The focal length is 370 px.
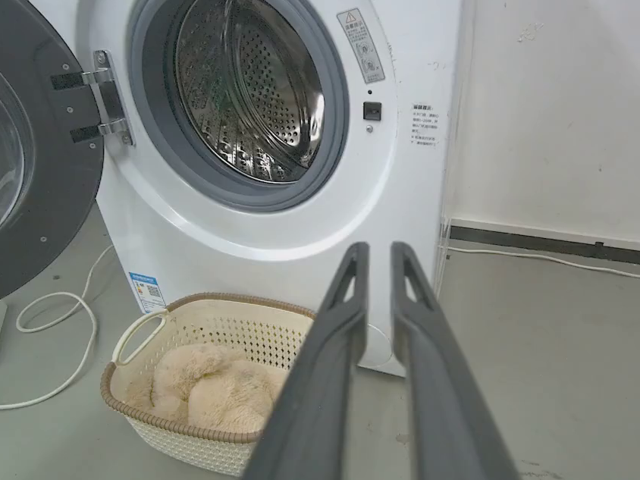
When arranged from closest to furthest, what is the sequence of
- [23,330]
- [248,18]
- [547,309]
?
[248,18], [547,309], [23,330]

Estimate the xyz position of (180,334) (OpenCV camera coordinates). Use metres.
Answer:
(-0.241, 0.163, 0.691)

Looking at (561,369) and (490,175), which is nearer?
(561,369)

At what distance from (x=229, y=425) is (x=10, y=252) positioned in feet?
1.277

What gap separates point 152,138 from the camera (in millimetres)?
613

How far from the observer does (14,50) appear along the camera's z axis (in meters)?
0.489

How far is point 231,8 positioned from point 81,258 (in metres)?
0.852

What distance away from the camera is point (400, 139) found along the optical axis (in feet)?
1.425

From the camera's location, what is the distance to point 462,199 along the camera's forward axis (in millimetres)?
991

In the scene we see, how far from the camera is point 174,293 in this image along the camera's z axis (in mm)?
774

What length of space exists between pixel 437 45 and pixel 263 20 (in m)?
0.457

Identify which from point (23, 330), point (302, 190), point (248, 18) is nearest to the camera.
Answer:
point (302, 190)

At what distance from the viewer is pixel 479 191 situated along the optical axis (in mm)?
968

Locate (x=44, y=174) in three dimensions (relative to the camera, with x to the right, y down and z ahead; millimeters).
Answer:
(-381, -93, 561)

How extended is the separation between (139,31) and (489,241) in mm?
932

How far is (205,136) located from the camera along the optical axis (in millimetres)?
691

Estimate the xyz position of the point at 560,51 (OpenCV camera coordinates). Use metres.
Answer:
(0.522, -0.414, 0.737)

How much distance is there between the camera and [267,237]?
0.623 metres

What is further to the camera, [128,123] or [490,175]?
[490,175]

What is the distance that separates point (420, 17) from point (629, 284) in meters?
0.890

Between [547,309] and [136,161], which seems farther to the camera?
[547,309]

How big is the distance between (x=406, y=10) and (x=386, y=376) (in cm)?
59.2

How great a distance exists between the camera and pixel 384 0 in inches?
14.54
